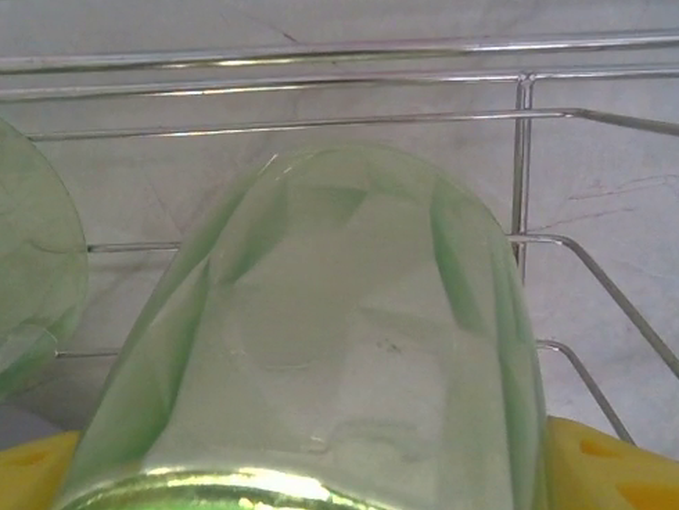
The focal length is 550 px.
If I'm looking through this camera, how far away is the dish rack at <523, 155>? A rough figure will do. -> Roughly 166 millimeters.
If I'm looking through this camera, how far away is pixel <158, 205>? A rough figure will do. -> Roughly 162 millimeters.
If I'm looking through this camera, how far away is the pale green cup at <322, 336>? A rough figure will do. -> Roughly 73 millimeters.
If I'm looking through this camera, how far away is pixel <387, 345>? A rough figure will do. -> Roughly 74 millimeters.
